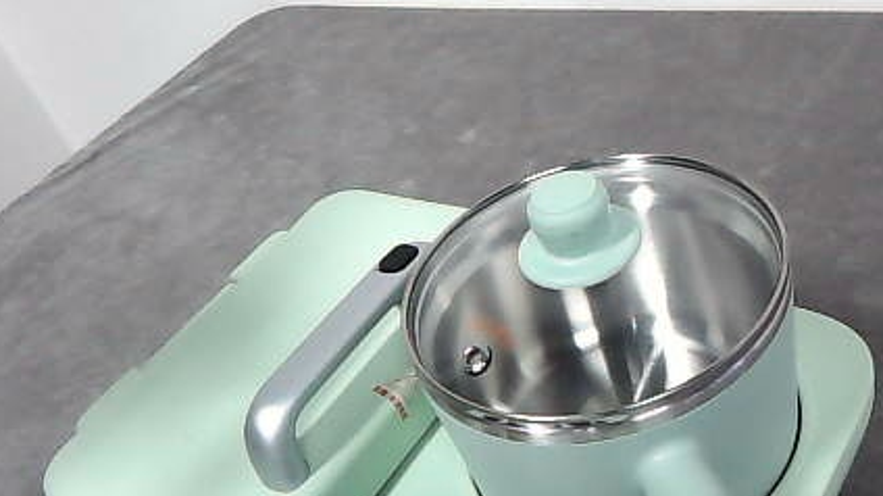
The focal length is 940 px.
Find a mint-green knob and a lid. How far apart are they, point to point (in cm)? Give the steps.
Mint-green knob: at (582, 238), depth ≈ 35.4 cm
Lid: at (604, 290), depth ≈ 37.4 cm
Difference across the image ≈ 2.1 cm
Depth difference = 37.4 − 35.4 = 2.0 cm
Total distance = √(difference across the image² + depth difference²) = √(2.1² + 2.0²) = 2.9 cm
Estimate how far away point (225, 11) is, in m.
1.120
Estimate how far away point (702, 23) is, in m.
0.780
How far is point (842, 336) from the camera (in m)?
0.436
